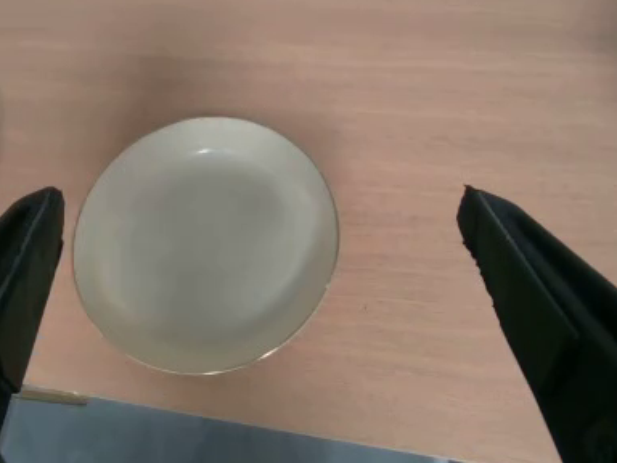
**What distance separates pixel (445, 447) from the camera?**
274 millimeters

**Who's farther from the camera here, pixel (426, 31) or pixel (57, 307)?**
Pixel (426, 31)

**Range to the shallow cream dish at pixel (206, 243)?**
313 millimeters

